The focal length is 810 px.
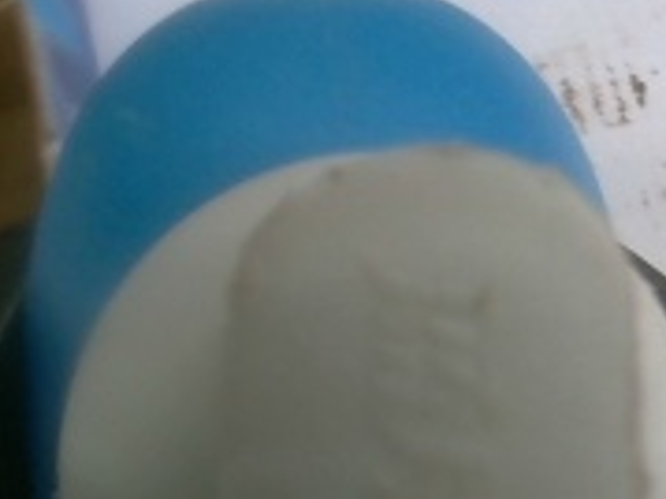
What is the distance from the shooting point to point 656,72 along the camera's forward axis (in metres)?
0.427

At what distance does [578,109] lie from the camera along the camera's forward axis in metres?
0.422

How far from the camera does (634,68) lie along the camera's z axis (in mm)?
426

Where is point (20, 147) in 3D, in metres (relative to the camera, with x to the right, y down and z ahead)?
(-0.154, -0.050, 0.380)

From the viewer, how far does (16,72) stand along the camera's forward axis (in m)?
0.305

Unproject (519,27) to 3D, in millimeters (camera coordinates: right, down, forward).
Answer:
(91, -111, 419)

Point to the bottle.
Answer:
[359,355]

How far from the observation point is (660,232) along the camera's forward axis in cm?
42.8

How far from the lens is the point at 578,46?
0.423 m

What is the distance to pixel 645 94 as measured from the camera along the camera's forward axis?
16.80 inches

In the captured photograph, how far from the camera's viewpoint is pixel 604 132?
1.391 feet
